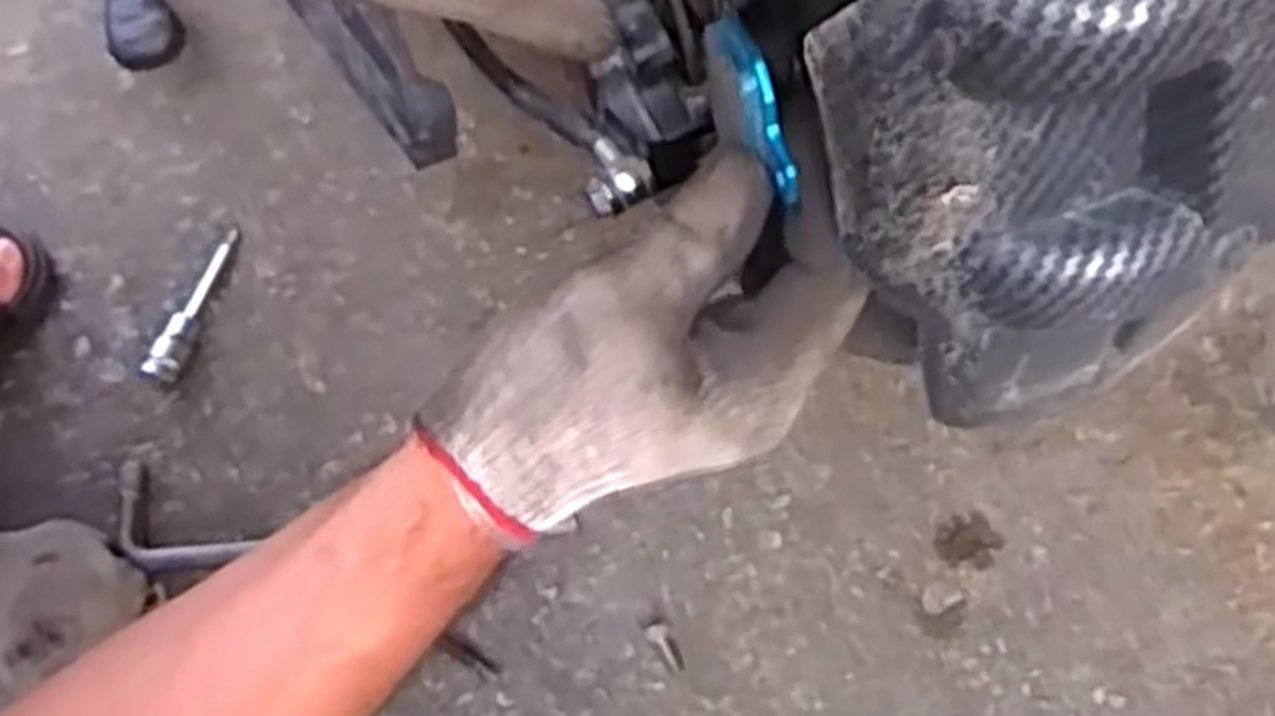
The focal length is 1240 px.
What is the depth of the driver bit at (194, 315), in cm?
68.8
